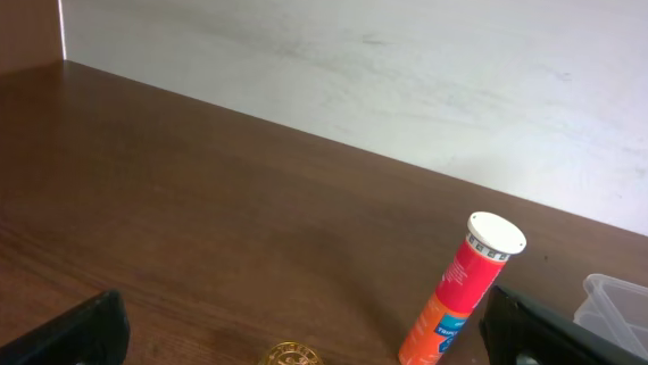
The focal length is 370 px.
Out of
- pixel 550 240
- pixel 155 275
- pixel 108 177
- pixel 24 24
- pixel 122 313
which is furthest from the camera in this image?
pixel 24 24

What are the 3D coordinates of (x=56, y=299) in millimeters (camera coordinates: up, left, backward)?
(-85, 195, -260)

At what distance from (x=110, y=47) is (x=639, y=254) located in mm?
902

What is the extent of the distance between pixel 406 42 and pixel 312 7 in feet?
0.489

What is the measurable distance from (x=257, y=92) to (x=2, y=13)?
1.289 feet

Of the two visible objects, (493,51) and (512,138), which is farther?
(512,138)

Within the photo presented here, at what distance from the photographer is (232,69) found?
605 mm

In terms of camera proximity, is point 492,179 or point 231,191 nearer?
point 231,191

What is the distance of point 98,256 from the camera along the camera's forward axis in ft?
0.995

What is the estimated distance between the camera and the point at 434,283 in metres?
0.382

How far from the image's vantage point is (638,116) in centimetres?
53.7

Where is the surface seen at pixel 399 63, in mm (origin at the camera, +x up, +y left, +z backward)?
(180, -113, -558)

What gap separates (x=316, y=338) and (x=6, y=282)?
0.235 metres

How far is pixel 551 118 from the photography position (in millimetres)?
558

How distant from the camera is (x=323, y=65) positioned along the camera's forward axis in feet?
1.896

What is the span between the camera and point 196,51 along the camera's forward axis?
60.1 cm

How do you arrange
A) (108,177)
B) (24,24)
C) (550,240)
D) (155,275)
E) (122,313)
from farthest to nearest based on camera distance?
(24,24)
(550,240)
(108,177)
(155,275)
(122,313)

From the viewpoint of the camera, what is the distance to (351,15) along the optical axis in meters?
0.539

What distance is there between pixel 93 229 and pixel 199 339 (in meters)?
0.154

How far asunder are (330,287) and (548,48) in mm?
451

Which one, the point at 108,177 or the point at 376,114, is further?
the point at 376,114

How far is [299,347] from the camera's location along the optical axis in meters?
0.277

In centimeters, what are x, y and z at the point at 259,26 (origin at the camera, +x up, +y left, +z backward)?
(24.3, 10.1, -56.7)
